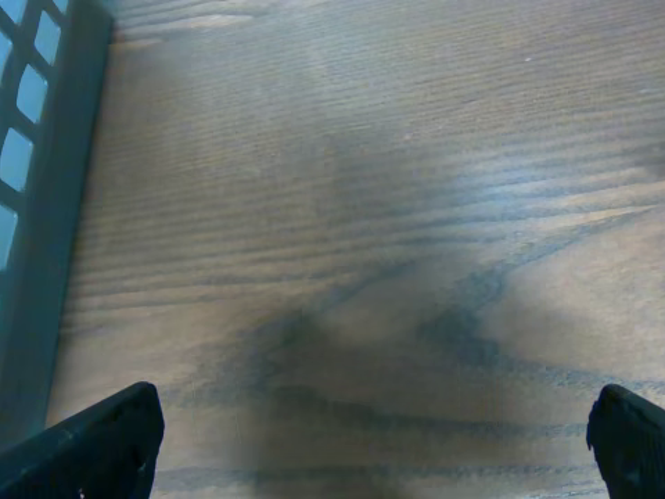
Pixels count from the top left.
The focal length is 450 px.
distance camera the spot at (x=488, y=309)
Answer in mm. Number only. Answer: 185
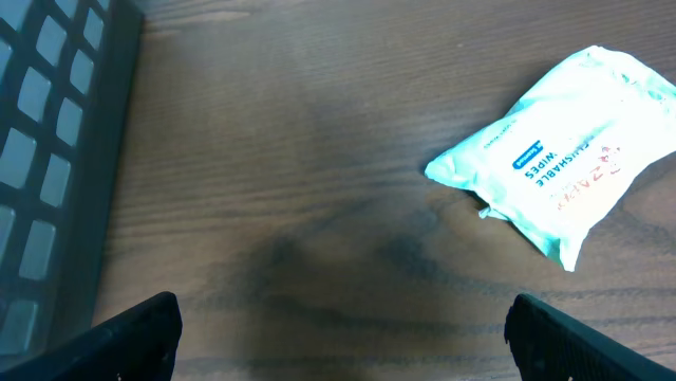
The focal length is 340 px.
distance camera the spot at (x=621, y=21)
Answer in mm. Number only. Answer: 226
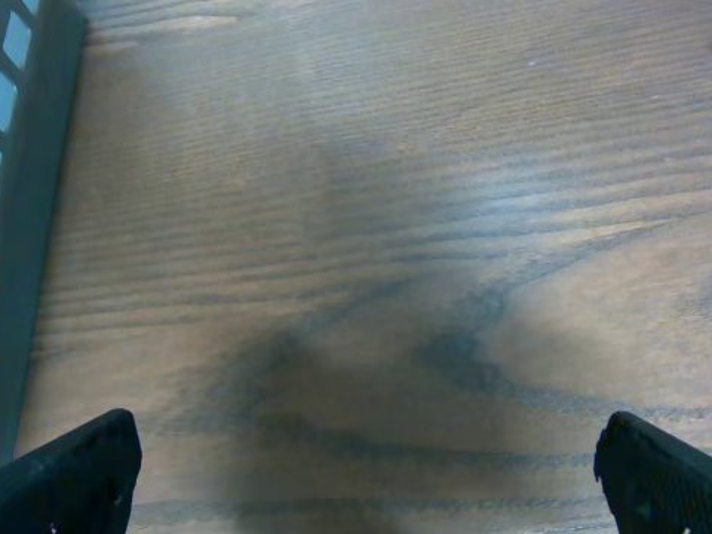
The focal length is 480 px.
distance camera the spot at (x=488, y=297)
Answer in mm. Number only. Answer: 194
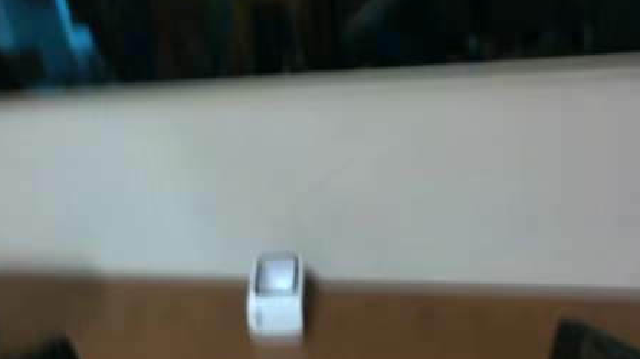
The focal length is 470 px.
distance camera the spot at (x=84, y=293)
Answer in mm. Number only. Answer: 903
